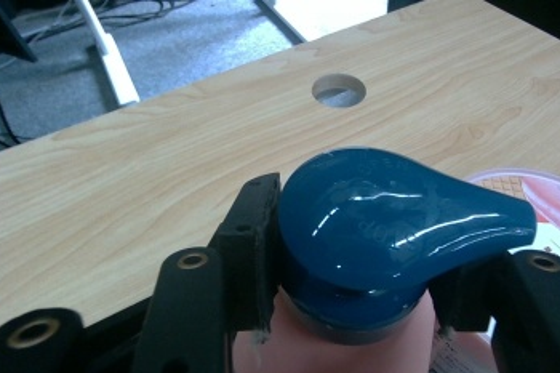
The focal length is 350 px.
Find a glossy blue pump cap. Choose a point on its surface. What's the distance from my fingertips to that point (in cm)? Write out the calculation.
Where the fingertips would meet: at (344, 215), depth ≈ 11.4 cm
Glossy blue pump cap: at (386, 221), depth ≈ 7.2 cm
Forward = object depth − fingertip depth = 7.2 − 11.4 = -4.2 cm
Right of the fingertips ≈ 0.5 cm
Down from the fingertips ≈ -0.1 cm
Distance = √(forward² + right² + down²) = √((-4.2)² + 0.5² + (-0.1)²) = 4.2 cm
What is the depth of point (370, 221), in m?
0.072
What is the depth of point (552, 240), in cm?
14.8
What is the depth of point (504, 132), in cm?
28.9
